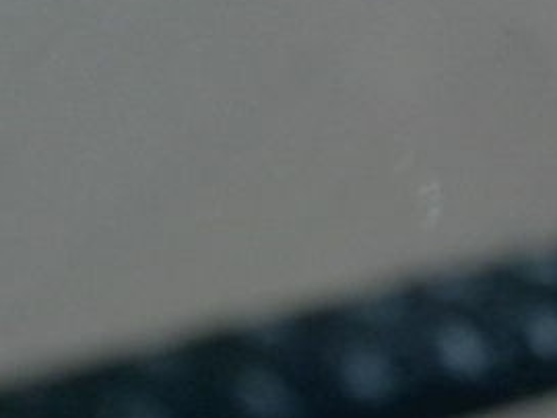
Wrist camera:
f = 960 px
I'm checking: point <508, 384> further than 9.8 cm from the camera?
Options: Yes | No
Yes
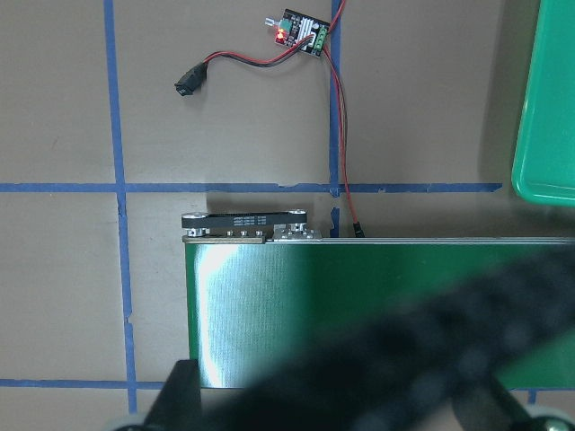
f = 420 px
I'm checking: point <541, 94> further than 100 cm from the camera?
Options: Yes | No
No
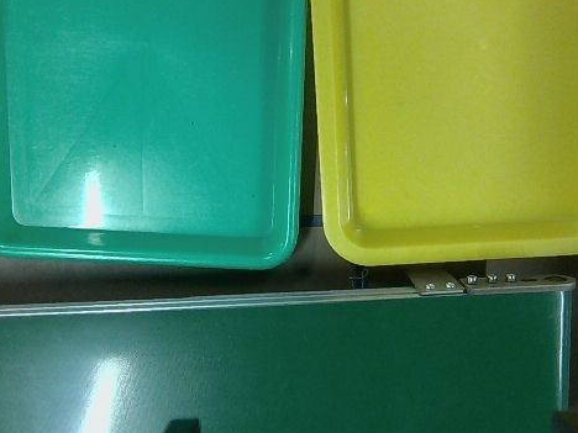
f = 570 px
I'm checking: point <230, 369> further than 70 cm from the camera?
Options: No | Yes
No
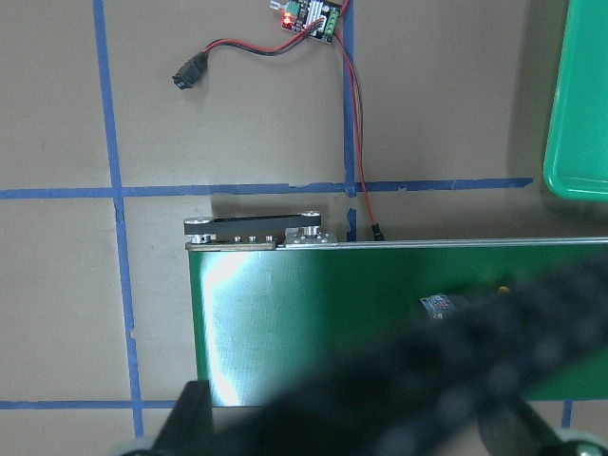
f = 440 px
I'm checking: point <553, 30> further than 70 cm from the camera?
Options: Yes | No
No
